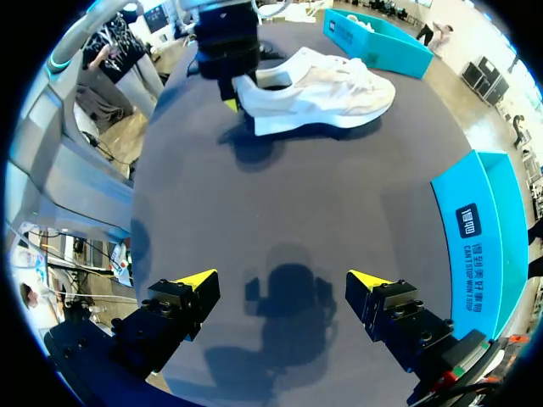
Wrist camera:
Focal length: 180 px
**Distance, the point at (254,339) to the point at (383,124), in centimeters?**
roughly 48.6 centimeters

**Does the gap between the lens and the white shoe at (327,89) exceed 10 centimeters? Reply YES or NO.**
YES

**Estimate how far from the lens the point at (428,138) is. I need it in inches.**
roughly 12.2 inches

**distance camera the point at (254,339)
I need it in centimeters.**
roughly 22.3 centimeters

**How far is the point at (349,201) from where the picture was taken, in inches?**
roughly 10.9 inches

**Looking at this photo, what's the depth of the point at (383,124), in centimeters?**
roughly 31.9 centimeters

